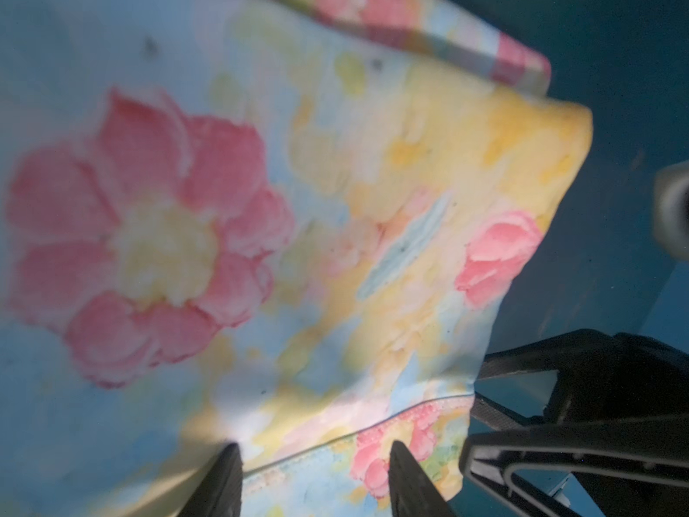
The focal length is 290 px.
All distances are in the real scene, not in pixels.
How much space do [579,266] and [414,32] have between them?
206 millimetres

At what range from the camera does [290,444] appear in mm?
95

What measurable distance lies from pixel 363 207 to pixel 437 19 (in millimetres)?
42

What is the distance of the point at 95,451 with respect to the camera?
6.1 centimetres

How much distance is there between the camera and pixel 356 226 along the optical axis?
76 millimetres

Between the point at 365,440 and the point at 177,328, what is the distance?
0.089 meters

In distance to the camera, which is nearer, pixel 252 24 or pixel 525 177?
pixel 252 24

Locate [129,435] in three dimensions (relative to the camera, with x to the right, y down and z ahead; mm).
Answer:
(-52, 40, 64)

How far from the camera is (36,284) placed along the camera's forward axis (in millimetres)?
46

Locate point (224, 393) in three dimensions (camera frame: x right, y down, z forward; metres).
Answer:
(-0.032, 0.034, 0.075)

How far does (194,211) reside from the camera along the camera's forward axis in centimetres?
5.6

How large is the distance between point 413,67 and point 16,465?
0.115 m

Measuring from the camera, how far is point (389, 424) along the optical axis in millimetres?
121

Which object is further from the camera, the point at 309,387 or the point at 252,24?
the point at 309,387

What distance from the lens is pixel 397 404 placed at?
4.68 inches

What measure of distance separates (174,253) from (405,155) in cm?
5.6

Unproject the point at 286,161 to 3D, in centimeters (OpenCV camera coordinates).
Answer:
(-1.2, -1.9, 6.1)

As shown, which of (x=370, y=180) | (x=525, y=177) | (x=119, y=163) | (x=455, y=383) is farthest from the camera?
(x=455, y=383)

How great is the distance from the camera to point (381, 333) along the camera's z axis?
0.322 feet

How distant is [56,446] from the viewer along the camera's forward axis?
5.6 cm

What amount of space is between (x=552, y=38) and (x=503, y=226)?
6.2cm

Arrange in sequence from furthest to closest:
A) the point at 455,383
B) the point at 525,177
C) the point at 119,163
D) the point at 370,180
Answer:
the point at 455,383 > the point at 525,177 > the point at 370,180 > the point at 119,163

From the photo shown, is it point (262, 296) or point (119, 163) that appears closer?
point (119, 163)
